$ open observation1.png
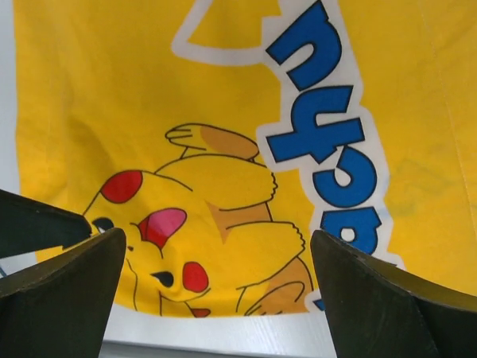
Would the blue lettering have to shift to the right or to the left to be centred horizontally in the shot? Left
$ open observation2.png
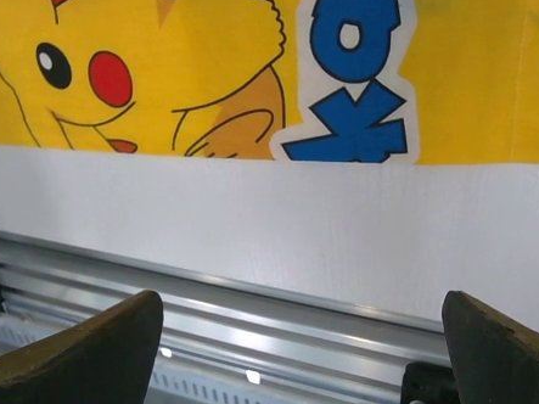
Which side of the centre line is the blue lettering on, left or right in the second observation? Right
